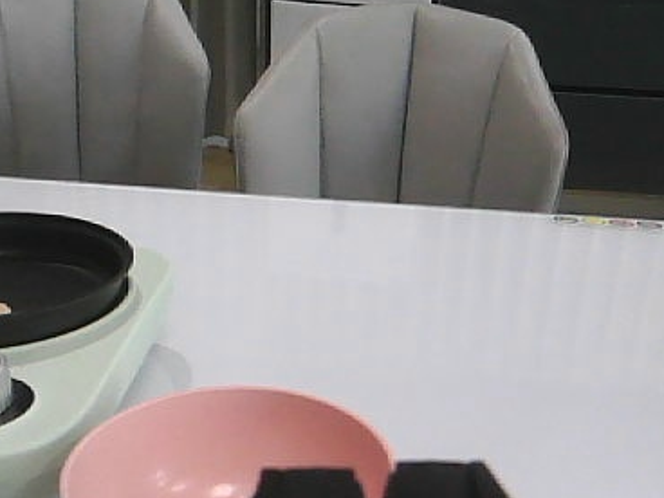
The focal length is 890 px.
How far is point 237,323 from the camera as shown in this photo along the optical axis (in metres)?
0.62

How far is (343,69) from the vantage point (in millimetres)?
1332

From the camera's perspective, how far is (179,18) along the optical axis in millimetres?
1723

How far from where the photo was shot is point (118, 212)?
0.83 meters

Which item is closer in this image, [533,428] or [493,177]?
[533,428]

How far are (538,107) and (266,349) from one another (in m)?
0.77

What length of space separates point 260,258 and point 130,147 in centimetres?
110.4

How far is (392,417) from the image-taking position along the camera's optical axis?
0.51 meters

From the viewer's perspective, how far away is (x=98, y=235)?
552 mm

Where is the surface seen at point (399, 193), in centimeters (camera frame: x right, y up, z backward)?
(10.4, 8.4, -136.2)

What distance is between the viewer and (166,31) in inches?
66.86

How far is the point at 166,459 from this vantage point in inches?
15.75

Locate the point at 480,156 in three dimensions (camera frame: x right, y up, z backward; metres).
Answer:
(0.217, 0.135, -1.294)

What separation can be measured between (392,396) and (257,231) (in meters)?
0.31

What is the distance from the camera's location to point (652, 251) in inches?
31.74

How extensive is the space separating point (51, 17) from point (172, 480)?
4.945ft

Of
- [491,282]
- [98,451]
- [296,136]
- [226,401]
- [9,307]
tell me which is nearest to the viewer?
[98,451]

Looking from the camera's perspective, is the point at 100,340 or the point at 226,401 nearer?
the point at 226,401

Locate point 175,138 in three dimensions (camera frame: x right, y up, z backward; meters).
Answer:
(-0.297, 0.210, -1.712)

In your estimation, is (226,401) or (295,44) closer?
(226,401)

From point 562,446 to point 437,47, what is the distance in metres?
0.94

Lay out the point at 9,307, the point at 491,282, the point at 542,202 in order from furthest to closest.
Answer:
the point at 542,202, the point at 491,282, the point at 9,307

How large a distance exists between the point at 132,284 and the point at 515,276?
0.35m
